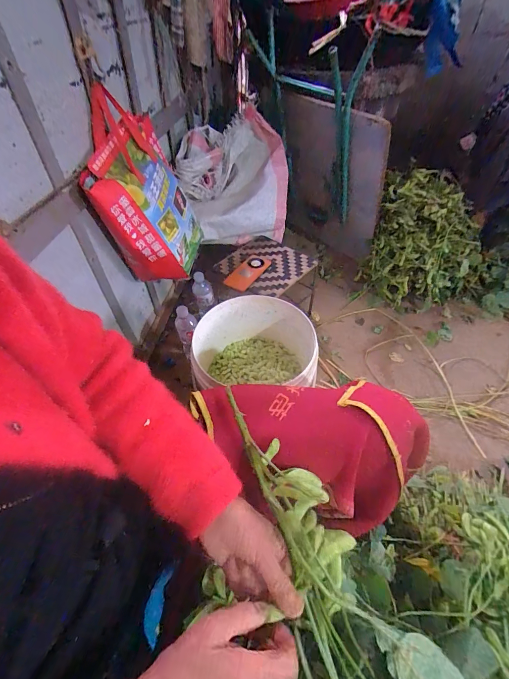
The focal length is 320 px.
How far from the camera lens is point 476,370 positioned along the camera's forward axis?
0.965 metres

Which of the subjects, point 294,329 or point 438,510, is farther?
point 294,329

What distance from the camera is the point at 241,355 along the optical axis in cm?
81.8

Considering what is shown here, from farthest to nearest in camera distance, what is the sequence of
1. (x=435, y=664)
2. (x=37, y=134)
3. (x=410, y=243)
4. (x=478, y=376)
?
(x=410, y=243) → (x=478, y=376) → (x=37, y=134) → (x=435, y=664)

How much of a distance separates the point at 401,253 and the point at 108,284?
910 mm

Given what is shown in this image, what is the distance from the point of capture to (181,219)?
78.6 cm

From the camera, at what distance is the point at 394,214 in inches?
41.26

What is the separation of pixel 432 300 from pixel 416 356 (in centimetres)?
24.0

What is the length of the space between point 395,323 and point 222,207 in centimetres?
68.8

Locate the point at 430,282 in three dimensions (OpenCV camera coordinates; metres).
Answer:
(0.597, -0.192, 1.084)

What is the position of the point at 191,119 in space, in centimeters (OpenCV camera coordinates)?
(-19.5, -68.1, 99.6)

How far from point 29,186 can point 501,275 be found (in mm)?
1388

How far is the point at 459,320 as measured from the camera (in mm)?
1095

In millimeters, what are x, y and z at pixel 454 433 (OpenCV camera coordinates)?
(525, 246, 841)

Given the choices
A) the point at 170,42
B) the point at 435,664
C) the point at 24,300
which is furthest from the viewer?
the point at 170,42

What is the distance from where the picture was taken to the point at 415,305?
112.6 cm

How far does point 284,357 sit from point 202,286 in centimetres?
37.1

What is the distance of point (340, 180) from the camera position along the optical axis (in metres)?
1.125

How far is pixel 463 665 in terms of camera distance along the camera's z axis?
346 millimetres

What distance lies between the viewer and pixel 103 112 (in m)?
0.611

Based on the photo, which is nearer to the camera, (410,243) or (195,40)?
(195,40)

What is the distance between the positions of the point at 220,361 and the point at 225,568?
1.733ft

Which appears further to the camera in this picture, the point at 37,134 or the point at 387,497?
the point at 37,134
